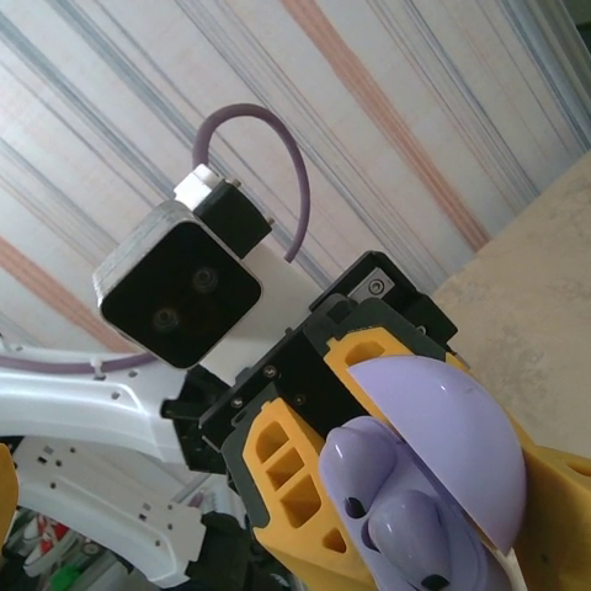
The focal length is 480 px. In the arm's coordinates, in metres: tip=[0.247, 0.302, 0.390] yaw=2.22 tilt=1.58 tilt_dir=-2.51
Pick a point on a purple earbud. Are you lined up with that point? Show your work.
Purple earbud: pixel (408, 532)
Where the gripper would land, going straight down: (343, 542)
Gap right in the image ≈ 0.019 m
Gap up in the image ≈ -0.015 m, after correcting for the viewing angle (in raw pixels, the point is above the landing spot)
Image right, in the arm's axes = (cos(yaw), sin(yaw)) = (cos(2.22), sin(2.22)) = (-0.605, 0.797)
Image up, in the arm's axes = (-sin(yaw), cos(yaw)) = (-0.797, -0.605)
Move = gap right · image right + gap up · image up = 0.019 · (-0.605, 0.797) + (-0.015) · (-0.797, -0.605) = (0.000, 0.024) m
New position = tip + move = (0.247, 0.302) + (0.000, 0.024) = (0.247, 0.326) m
Distance to move = √(0.000² + 0.024²) = 0.024 m
Lined up (within 0.02 m)? 0.024 ≥ 0.02, so no
